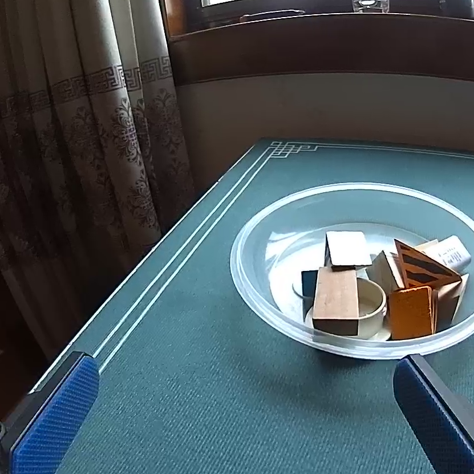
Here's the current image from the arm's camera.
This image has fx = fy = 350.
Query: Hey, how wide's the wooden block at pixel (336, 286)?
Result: 2.8 centimeters wide.
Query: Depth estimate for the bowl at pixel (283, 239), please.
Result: That's 33.4 centimeters.
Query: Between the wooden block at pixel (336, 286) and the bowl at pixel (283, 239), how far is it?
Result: It's about 12.1 centimeters.
